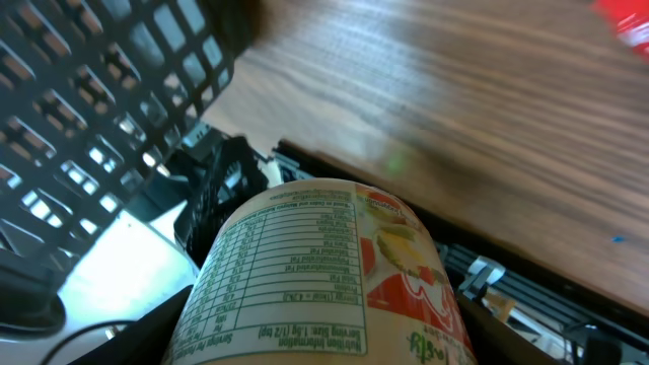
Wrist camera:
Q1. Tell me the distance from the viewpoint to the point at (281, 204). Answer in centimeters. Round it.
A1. 8 cm

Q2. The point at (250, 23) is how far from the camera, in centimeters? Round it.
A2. 29 cm

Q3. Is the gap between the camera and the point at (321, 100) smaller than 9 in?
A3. no

